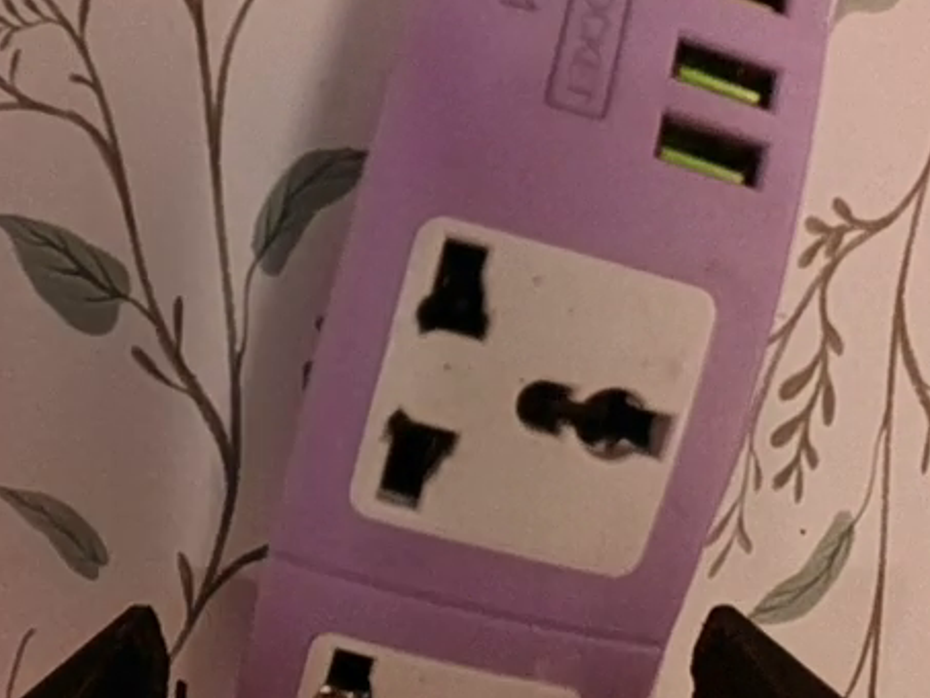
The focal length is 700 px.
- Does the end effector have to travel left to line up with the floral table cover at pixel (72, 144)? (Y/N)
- Y
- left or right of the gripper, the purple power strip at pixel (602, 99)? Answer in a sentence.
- Aligning the TCP with the purple power strip at pixel (602, 99) requires a shift to the right.
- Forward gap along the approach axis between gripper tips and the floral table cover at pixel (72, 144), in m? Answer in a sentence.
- The gripper's remaining advance to be level with the floral table cover at pixel (72, 144) is 0.044 m.
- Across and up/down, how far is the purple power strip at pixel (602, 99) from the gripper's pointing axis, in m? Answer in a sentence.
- To line the gripper up with the purple power strip at pixel (602, 99) in its own frame, it should move 0.018 m to the right and 0.075 m up.
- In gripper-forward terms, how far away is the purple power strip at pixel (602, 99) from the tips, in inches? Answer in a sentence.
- The forward offset of the purple power strip at pixel (602, 99) from the gripper's fingertips along the gripper's pointing direction is 0.5 in.
